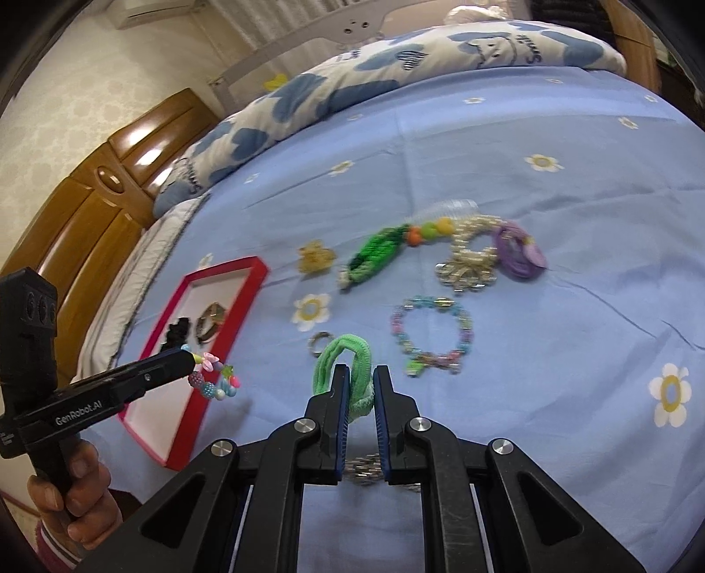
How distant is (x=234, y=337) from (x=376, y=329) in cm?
17.5

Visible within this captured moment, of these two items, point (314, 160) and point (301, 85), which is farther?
point (301, 85)

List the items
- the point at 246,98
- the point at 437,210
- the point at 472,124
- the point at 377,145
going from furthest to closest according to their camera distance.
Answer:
the point at 246,98 > the point at 377,145 > the point at 472,124 > the point at 437,210

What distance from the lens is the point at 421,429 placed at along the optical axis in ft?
0.246

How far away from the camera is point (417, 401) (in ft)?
0.565

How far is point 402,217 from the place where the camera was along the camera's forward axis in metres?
0.294

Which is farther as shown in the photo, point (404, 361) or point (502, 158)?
point (502, 158)

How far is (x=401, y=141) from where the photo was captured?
41.1cm

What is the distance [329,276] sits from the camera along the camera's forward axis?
0.289 meters

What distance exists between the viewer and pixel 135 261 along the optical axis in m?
0.625

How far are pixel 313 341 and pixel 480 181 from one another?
0.259 metres

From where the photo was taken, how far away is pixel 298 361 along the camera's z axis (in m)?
0.236

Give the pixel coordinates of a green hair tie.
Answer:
(362, 367)

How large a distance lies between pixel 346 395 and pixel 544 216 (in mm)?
248

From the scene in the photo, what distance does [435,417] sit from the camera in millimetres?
159

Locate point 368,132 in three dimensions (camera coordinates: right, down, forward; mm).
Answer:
(21, -367, 504)

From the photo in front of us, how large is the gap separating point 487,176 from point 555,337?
21.6 cm

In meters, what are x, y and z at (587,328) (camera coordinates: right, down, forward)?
(0.163, 0.019, 0.141)
